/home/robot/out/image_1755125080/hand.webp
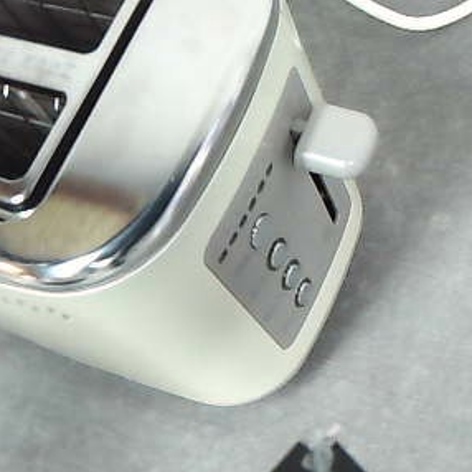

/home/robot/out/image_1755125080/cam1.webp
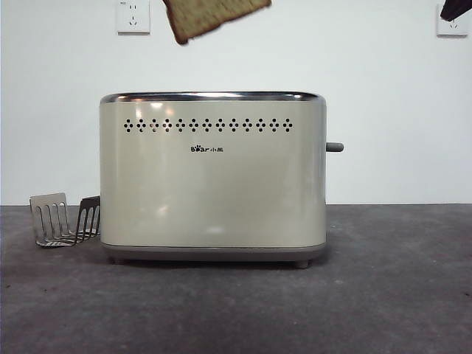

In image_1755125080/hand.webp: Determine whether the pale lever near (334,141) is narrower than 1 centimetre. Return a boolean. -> false
